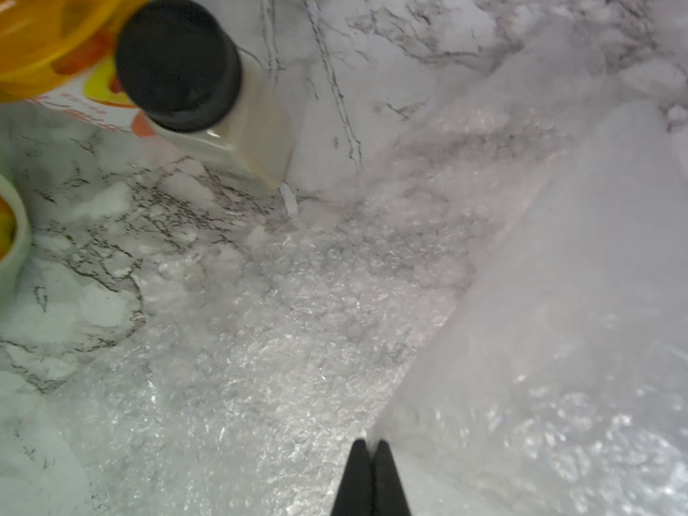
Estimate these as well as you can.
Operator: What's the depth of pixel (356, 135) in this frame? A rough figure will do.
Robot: 23 cm
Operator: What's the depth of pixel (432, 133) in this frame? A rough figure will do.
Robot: 23 cm
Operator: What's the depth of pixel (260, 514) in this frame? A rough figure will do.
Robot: 23 cm
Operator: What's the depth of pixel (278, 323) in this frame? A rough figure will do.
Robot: 23 cm
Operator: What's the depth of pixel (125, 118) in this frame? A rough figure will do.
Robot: 20 cm
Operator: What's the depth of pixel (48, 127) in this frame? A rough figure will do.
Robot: 24 cm
